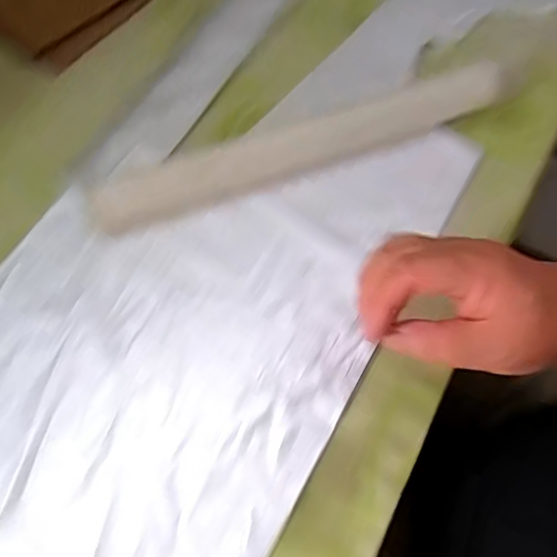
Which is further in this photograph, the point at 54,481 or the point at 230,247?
the point at 230,247

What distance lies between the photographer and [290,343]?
0.390 metres

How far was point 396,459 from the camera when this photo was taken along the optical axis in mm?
342

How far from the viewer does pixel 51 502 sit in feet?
1.151

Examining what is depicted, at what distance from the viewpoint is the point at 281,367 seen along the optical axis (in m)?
0.380

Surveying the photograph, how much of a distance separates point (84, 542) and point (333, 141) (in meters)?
0.352

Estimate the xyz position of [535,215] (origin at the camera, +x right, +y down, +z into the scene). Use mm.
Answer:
(487, -119, 990)

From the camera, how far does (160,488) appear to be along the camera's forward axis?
34.5 cm

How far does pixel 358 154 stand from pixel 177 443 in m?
0.275

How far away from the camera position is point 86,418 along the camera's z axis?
0.376 metres

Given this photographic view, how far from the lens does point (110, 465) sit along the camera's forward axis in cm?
35.5

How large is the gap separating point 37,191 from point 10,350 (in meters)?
0.150

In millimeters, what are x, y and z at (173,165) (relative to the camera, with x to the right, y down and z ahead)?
(-87, -93, 433)

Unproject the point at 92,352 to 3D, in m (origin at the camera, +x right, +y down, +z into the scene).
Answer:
(-0.143, 0.057, 0.402)

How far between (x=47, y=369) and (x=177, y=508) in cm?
15.0

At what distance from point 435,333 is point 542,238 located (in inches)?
33.41

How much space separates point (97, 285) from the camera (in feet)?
1.390

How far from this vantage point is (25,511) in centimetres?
35.2

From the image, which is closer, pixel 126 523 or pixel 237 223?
pixel 126 523

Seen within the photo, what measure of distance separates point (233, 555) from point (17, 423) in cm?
18.5
